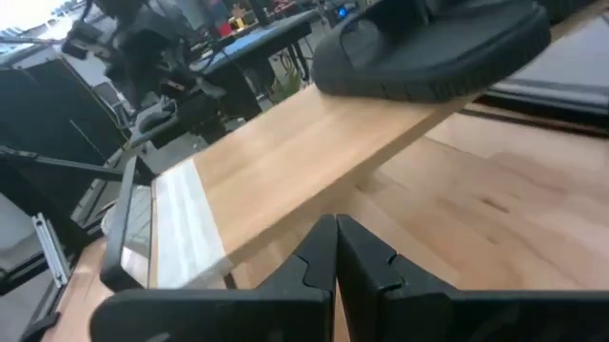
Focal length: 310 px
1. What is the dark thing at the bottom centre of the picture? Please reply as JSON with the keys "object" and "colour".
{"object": "robot gripper", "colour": "black"}
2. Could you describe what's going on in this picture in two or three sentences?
A black robot gripper reaches in from the bottom edge, over a wooden tabletop. In front of it is a light wooden board with a white strip near one end and dark, rubbery-looking footwear resting on it. Black robotic equipment and a cluttered room can be seen in the background.
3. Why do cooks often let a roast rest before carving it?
Resting lets the juices settle back into the meat, so less runs out when it is cut.
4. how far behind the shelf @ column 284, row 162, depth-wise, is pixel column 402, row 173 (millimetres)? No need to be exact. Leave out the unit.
165
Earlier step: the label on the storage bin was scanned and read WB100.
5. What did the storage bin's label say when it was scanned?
The storage bin's label read WB100.
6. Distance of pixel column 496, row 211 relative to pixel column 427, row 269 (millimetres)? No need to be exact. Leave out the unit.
91
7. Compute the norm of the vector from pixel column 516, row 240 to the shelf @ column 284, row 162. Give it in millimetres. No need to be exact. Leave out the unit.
211
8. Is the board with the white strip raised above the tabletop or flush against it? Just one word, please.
Raised
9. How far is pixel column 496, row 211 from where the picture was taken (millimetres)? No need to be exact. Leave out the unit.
297
